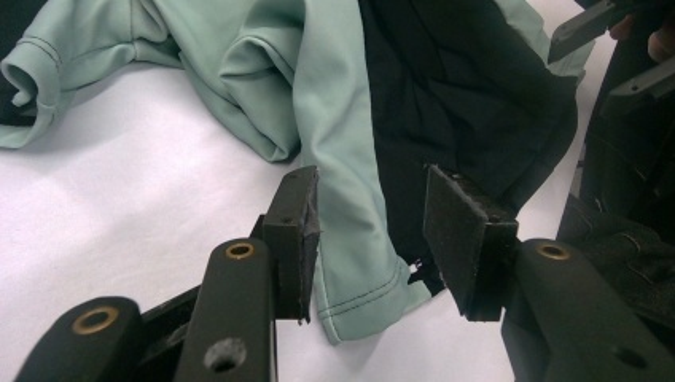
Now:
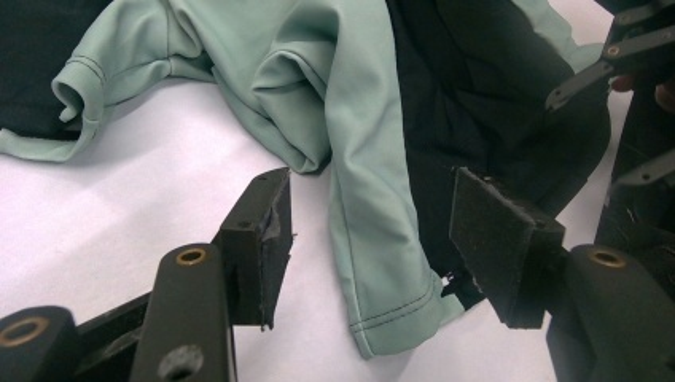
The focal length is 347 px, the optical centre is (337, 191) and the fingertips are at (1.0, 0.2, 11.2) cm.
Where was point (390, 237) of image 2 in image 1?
[357, 224]
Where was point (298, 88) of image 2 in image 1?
[267, 75]
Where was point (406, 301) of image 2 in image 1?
[372, 287]
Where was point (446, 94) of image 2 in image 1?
[417, 84]
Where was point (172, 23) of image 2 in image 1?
[135, 4]
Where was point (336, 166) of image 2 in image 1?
[305, 154]
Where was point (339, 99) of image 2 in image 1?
[307, 87]
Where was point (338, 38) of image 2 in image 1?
[305, 25]
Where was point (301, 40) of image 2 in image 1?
[269, 26]
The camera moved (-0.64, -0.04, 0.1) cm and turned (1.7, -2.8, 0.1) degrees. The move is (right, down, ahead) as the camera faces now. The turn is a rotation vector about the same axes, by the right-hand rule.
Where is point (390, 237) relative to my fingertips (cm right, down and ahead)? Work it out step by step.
Match in image 1: (357, 224)
Lens distortion: small
With the camera's turn undone = (357, 224) rotated by (-1.7, 2.8, -0.1) degrees = (374, 235)
Disparity in x = 374 - 390 = -16 px
Pixels from centre = 374 - 337 = 37 px
Depth = (focal length × move right - pixels from centre × move ahead) / disparity = (347 × (-0.64) - 37 × 0.1) / (-16) = (-222.08 - 3.7) / (-16) = -225.78 / (-16) = 14.1 cm
Right of the camera = (x - centre x) × depth / focal length = (390 - 337) × 14.1 / 347 = 2.2 cm
Down from the camera = (y - centre y) × depth / focal length = (237 - 191) × 14.1 / 347 = 1.9 cm
From the fingertips = (right, down, depth) - fingertips = (2.2, 1.9, 14.1) - (1.0, 0.2, 11.2) = (1.2, 1.7, 2.9) cm
Between the fingers? no
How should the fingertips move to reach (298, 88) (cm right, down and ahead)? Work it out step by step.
Match in image 1: (267, 75)
Lens distortion: small
With the camera's turn undone = (267, 75) rotated by (-1.7, 2.8, -0.1) degrees = (285, 87)
Disparity in x = 285 - 298 = -13 px
Pixels from centre = 285 - 337 = -52 px
Depth = (focal length × move right - pixels from centre × move ahead) / disparity = (347 × (-0.64) - (-52) × 0.1) / (-13) = (-222.08 - (-5.2)) / (-13) = -216.88 / (-13) = 16.7 cm
Right of the camera = (x - centre x) × depth / focal length = (298 - 337) × 16.7 / 347 = -1.9 cm
Down from the camera = (y - centre y) × depth / focal length = (88 - 191) × 16.7 / 347 = -5.0 cm
From the fingertips = (right, down, depth) - fingertips = (-1.9, -5.0, 16.7) - (1.0, 0.2, 11.2) = (-2.9, -5.2, 5.5) cm
Between the fingers? no
